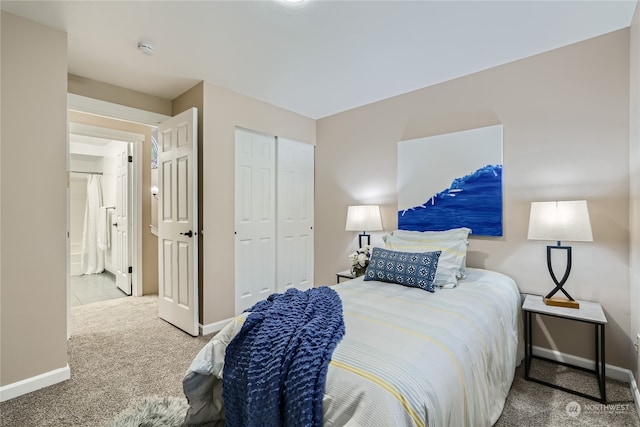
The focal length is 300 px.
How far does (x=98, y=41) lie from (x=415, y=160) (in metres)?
2.86

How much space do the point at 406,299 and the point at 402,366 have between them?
0.77 meters

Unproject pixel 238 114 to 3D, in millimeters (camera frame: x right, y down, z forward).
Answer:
(-864, -1050, 3209)

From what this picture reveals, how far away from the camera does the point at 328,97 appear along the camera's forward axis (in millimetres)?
3363

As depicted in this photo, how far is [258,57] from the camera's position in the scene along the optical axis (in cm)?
249

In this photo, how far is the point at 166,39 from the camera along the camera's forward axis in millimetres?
2223

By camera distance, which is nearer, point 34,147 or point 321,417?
point 321,417

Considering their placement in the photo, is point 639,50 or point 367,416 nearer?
point 367,416

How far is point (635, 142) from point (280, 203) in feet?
10.1

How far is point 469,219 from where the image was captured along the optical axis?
275 cm

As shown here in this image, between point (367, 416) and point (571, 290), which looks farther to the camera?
point (571, 290)

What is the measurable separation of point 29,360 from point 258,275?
1.93 meters

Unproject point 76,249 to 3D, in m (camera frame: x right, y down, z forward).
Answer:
(-4.70, 0.70, 5.84)

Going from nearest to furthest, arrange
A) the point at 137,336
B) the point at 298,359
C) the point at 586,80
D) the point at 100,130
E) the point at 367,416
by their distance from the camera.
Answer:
1. the point at 367,416
2. the point at 298,359
3. the point at 586,80
4. the point at 137,336
5. the point at 100,130

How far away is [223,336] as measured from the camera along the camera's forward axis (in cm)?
151

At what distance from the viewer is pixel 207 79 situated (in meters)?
2.89

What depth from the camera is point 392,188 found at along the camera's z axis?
3.33m

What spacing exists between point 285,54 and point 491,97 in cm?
182

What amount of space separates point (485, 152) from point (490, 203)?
452 mm

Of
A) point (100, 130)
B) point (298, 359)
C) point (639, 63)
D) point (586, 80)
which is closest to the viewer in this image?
point (298, 359)

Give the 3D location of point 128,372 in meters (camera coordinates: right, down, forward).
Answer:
(-1.40, 1.16, 2.21)

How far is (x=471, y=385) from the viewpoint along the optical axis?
4.27 feet

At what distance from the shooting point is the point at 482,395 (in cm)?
142
